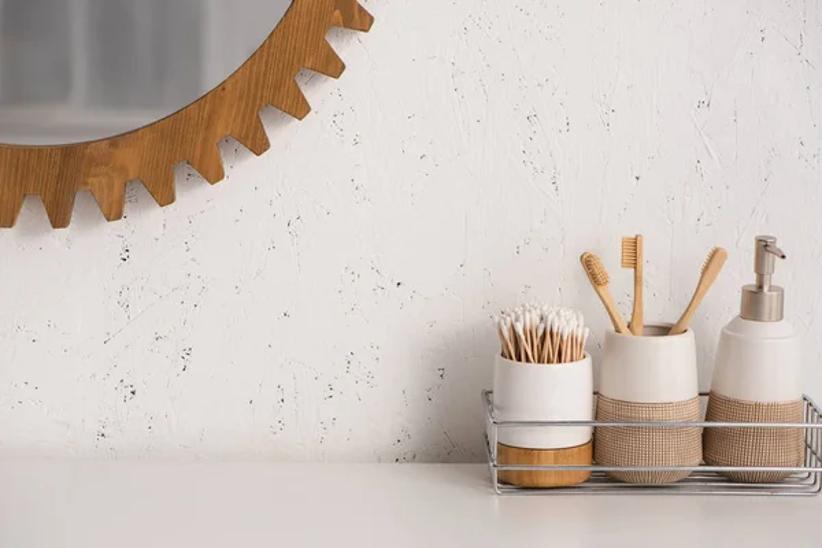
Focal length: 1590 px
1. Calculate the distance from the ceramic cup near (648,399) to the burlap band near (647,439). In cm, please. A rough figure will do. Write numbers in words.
Three centimetres
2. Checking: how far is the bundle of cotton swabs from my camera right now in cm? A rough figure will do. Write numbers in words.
One hundred twelve centimetres
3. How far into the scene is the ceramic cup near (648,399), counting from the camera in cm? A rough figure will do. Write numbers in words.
One hundred twelve centimetres
